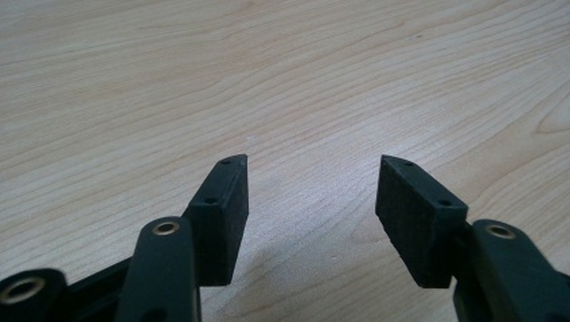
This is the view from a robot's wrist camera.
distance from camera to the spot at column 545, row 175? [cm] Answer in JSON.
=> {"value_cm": 14.4}
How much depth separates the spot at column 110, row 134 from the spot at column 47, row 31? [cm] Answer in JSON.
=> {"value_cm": 6.6}
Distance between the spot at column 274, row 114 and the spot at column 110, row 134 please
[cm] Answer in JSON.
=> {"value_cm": 9.3}
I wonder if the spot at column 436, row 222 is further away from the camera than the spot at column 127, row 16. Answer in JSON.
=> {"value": false}
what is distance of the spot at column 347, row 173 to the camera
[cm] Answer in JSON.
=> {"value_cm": 14.6}
